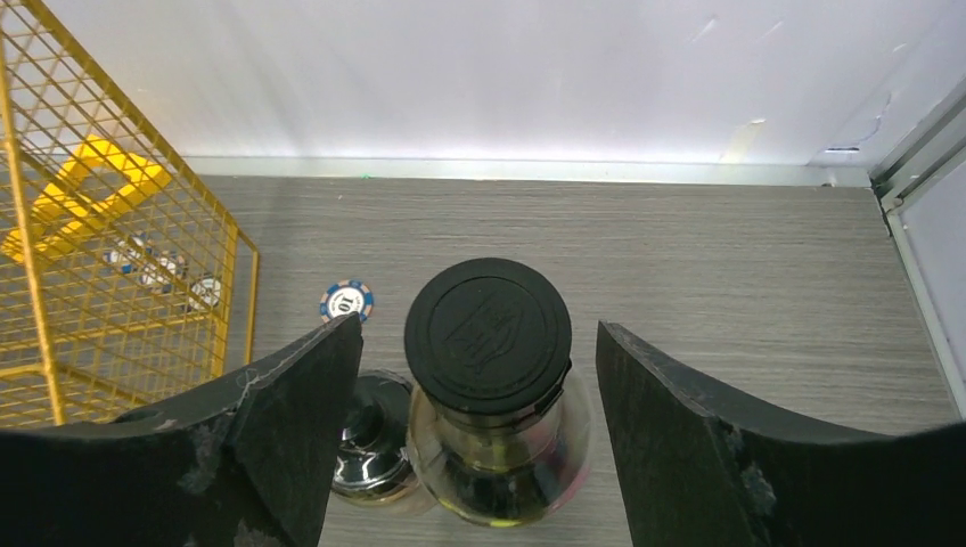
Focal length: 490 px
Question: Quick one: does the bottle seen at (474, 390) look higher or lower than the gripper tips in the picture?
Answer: lower

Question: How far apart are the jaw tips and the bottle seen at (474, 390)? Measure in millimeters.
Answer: 65

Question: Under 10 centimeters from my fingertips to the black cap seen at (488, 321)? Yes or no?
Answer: yes

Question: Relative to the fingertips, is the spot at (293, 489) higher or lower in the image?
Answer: lower

